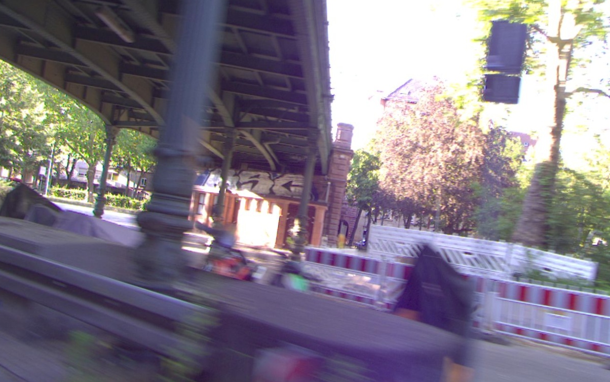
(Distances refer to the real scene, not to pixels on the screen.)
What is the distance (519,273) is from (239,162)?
93.5ft

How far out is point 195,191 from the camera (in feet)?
12.9

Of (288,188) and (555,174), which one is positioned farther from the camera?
(288,188)

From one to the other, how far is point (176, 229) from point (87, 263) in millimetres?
1057

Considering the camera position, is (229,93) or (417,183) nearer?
(229,93)

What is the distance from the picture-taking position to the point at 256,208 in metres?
29.2

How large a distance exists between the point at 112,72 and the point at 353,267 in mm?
11603

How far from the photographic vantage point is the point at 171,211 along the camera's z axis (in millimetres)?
3761

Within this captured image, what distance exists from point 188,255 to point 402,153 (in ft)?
113

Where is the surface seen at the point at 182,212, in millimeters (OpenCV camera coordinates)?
(-879, 158, 3808)

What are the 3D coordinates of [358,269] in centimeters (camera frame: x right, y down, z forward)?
(112, 155, 1020)

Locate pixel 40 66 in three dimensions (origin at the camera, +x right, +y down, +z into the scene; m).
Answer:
(-9.37, -4.25, 19.87)

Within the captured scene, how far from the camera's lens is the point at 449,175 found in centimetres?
3723

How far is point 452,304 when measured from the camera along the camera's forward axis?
406 centimetres

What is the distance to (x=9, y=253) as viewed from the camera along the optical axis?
166 inches

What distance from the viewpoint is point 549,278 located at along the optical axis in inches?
489

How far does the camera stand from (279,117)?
2075 centimetres

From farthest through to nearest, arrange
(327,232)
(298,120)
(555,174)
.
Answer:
(327,232) → (298,120) → (555,174)

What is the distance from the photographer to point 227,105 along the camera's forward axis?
19.1m

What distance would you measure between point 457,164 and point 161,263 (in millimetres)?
33755

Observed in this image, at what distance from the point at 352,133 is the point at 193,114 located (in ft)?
88.9

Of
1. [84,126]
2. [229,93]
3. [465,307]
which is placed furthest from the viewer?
[84,126]

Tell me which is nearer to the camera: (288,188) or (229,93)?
(229,93)
